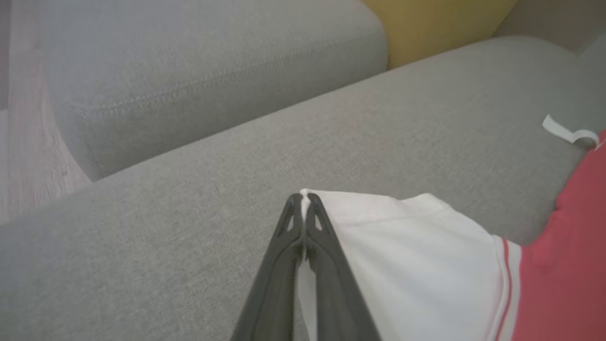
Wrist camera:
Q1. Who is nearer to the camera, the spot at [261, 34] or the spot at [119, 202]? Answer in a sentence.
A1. When the spot at [261, 34] and the spot at [119, 202] are compared by distance to the camera, the closer is the spot at [119, 202].

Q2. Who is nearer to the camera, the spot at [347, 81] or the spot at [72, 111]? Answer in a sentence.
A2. When the spot at [347, 81] and the spot at [72, 111] are compared by distance to the camera, the closer is the spot at [72, 111].

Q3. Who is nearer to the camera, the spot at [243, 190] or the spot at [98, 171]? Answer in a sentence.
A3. When the spot at [243, 190] and the spot at [98, 171] are compared by distance to the camera, the closer is the spot at [243, 190].

